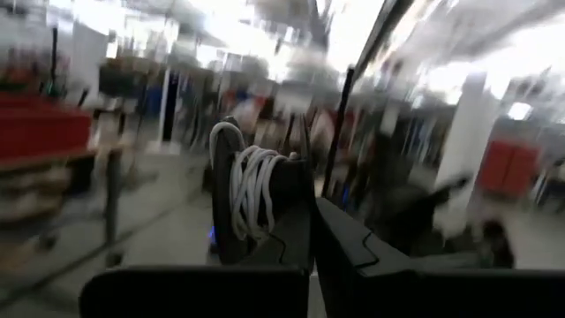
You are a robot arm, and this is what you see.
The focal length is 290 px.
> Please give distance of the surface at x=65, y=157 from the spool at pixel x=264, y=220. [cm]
173.1 centimetres
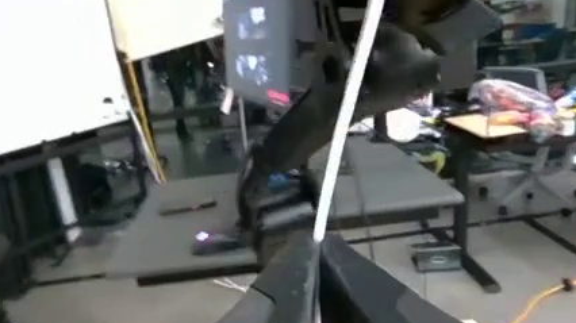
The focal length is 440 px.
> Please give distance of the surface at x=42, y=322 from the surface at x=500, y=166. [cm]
337.7 centimetres
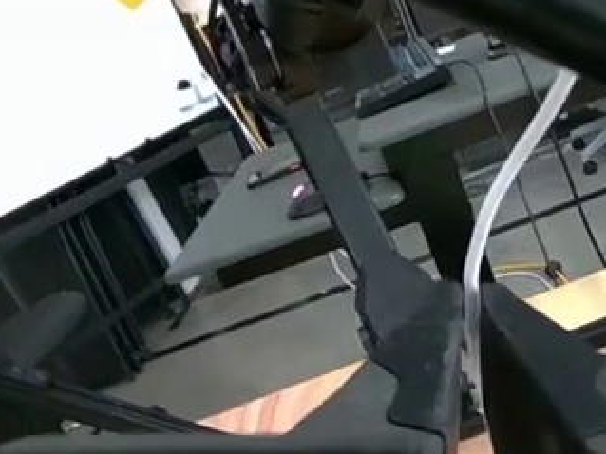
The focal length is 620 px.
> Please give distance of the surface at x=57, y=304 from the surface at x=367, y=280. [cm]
177.0 centimetres
